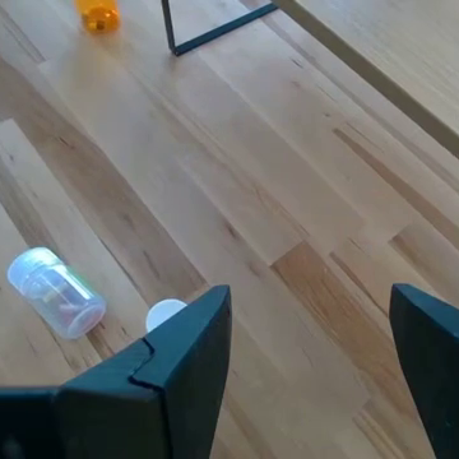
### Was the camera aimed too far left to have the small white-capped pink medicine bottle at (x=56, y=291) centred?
no

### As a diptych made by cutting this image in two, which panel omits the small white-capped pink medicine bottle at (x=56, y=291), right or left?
right

